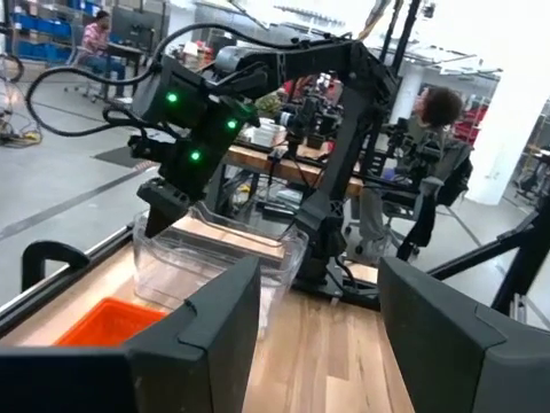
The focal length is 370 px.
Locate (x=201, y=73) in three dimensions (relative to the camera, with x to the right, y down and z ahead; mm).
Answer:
(-85, -153, 434)

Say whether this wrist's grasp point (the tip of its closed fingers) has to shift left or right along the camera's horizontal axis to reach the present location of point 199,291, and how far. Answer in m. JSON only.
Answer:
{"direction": "left", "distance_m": 0.031}

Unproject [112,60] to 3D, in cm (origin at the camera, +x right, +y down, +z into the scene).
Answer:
(-222.5, -201.0, 518.6)

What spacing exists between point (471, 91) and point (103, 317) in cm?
527.2

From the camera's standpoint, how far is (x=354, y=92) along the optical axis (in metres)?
0.570

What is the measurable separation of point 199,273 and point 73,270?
0.199 meters

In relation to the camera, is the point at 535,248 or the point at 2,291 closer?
the point at 535,248

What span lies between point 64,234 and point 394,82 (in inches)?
92.40

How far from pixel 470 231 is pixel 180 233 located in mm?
3885

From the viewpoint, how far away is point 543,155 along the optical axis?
15.555 ft

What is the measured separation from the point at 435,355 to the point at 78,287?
0.597 metres

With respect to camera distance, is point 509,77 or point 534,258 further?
point 509,77

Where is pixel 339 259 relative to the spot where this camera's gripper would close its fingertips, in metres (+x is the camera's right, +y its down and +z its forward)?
(0.112, 0.084, 0.612)

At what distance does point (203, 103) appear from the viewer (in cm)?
43.5

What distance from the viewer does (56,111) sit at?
4703 millimetres

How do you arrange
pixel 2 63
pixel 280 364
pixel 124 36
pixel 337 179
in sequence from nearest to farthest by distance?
pixel 280 364, pixel 337 179, pixel 2 63, pixel 124 36

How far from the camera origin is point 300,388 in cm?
48.1

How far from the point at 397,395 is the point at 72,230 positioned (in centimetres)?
241.4

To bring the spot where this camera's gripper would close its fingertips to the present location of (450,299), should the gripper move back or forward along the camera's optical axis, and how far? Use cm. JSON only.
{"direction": "back", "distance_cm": 3.5}

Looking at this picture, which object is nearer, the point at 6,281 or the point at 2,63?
the point at 6,281

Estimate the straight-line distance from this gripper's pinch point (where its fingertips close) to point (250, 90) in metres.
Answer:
0.364

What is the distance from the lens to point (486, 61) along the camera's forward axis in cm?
444.2

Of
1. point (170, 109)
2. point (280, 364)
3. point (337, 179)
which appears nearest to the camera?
point (170, 109)

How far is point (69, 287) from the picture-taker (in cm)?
55.9

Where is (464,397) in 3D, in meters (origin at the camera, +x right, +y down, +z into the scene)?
(0.033, 0.033, 0.062)

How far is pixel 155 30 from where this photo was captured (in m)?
5.039

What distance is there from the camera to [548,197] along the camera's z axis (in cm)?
57.8
